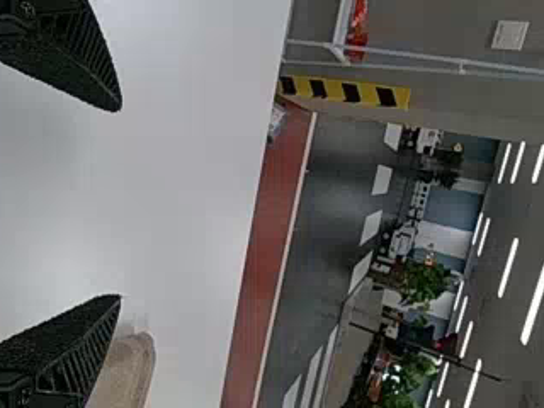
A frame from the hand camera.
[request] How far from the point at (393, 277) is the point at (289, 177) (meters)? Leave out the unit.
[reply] 6.60
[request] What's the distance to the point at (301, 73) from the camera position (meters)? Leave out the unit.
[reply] 2.09
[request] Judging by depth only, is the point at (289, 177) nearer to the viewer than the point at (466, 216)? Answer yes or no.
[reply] yes
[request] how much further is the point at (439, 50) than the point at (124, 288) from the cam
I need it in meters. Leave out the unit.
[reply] 1.45
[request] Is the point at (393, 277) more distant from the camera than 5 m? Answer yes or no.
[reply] yes
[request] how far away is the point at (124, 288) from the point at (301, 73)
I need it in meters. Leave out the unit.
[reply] 1.95
